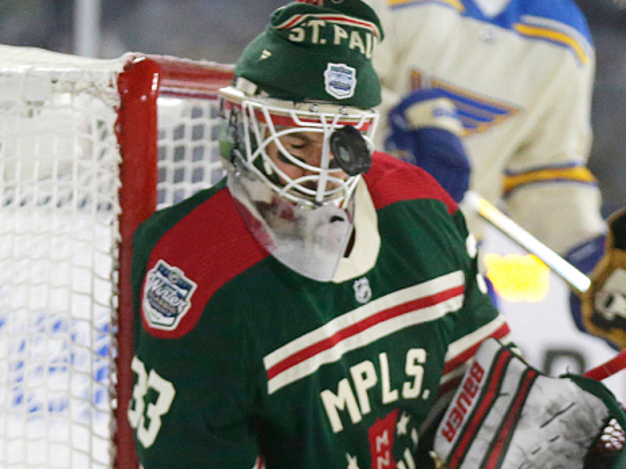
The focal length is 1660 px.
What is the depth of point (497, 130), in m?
3.95
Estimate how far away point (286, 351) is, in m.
2.50
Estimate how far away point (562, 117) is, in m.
3.98
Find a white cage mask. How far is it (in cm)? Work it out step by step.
Position in the image: (296, 180)
Opposite edges: (241, 80), (327, 279)
Size in pixels = sqrt((327 - 241)^2 + (279 - 80)^2) = 217 px
Real size: about 33.3 cm
Distance = focal length * real size / size in pixels = 1660 * 33.3 / 217 = 254.7 cm
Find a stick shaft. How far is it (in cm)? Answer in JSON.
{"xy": [586, 283], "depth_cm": 344.7}
